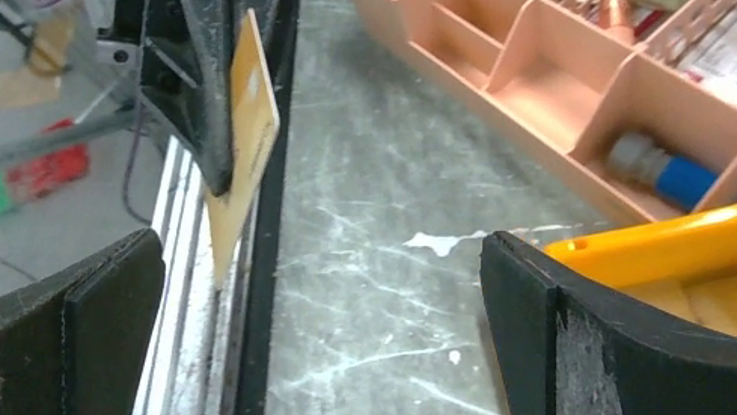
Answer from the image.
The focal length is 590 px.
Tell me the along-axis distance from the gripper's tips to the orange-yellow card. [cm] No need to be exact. About 5 centimeters
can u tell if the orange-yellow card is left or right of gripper Left
